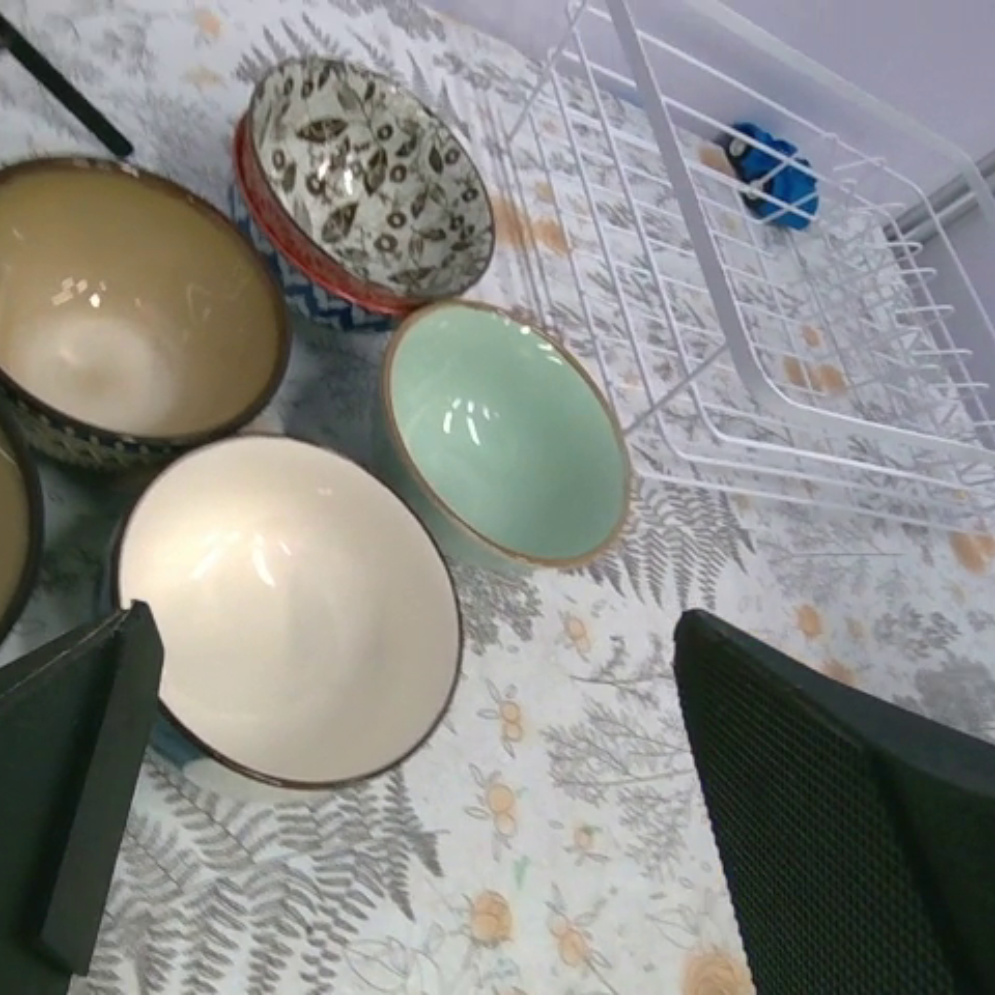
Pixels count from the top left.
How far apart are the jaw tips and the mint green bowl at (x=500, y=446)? 10.0 inches
